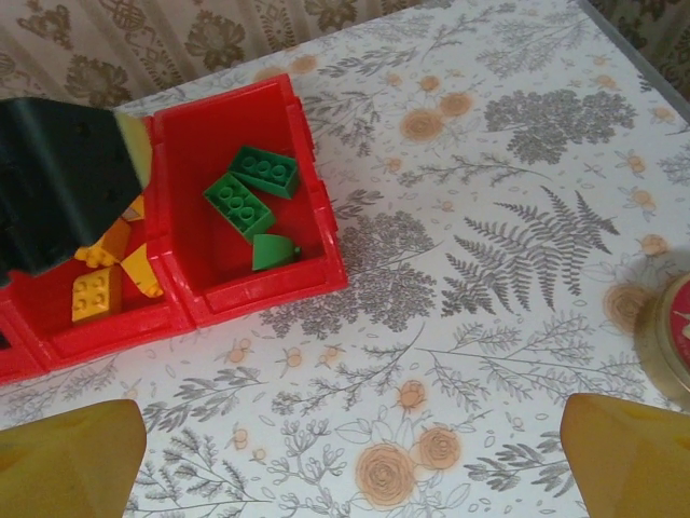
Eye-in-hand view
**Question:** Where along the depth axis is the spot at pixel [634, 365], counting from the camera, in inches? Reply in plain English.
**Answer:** The spot at pixel [634, 365] sits 11.5 in from the camera.

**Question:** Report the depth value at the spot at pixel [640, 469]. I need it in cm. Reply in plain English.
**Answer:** The camera sees the spot at pixel [640, 469] at a depth of 7.1 cm.

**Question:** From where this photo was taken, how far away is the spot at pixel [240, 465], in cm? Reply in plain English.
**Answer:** The camera is separated from the spot at pixel [240, 465] by 30.0 cm.

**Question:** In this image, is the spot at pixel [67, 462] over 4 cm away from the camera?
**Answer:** yes

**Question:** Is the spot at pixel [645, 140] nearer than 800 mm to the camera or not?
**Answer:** yes

